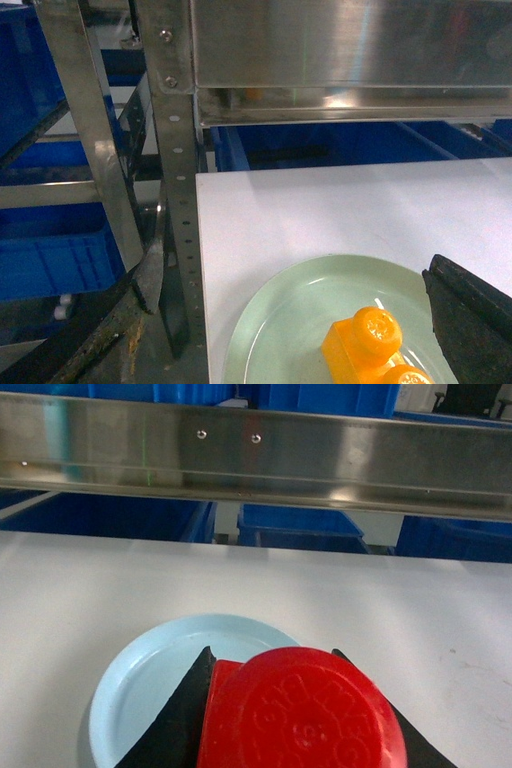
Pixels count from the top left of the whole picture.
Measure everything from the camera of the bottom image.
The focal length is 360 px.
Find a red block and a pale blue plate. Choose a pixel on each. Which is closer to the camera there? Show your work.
Red block: pixel (299, 722), depth ≈ 6.3 cm
Pale blue plate: pixel (152, 678), depth ≈ 30.3 cm
Compare the depths: 6.3 < 30.3
Closer: red block
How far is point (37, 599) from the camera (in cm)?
38.4
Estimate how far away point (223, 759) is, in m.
0.061
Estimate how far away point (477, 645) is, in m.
0.377
